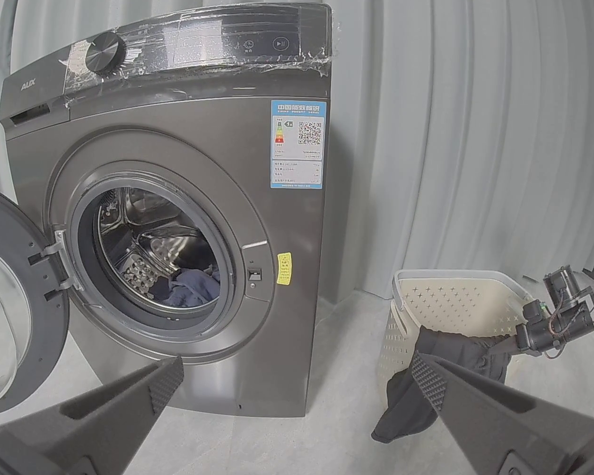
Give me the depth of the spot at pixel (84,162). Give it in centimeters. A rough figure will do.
Around 30cm.
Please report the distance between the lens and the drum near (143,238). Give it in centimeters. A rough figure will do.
That's 69cm.
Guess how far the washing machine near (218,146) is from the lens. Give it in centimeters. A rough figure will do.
Somewhere near 29cm.
